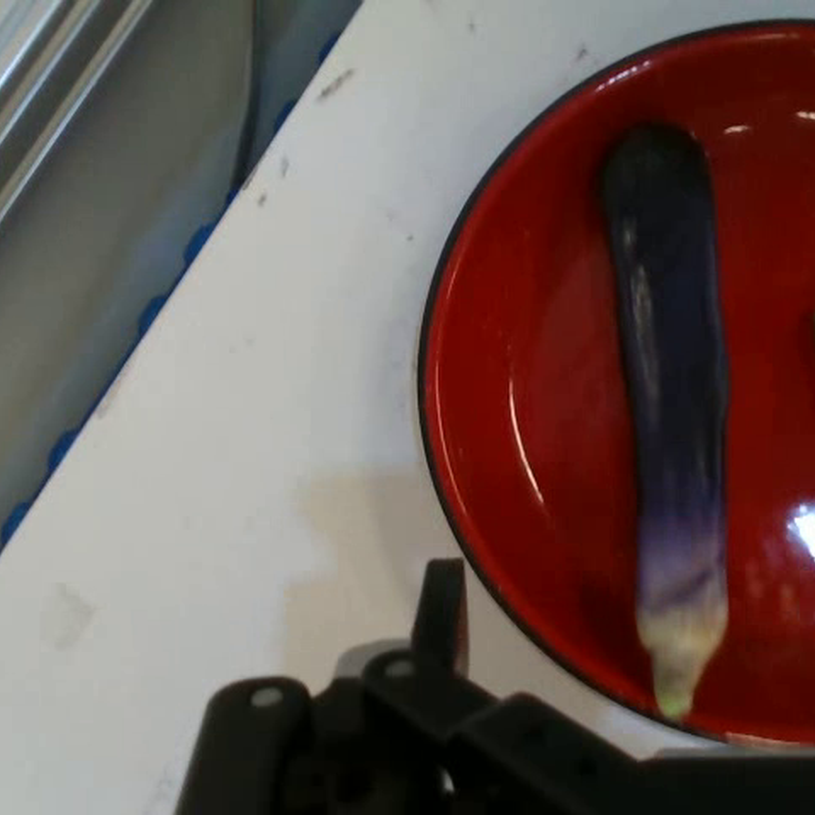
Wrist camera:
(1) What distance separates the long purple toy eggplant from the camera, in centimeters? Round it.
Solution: The long purple toy eggplant has a depth from the camera of 35 centimeters.
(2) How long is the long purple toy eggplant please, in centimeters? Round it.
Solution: The actual length of the long purple toy eggplant is close to 19 centimeters.
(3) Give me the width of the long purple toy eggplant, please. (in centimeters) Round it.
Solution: The width across the long purple toy eggplant works out to 3 centimeters.
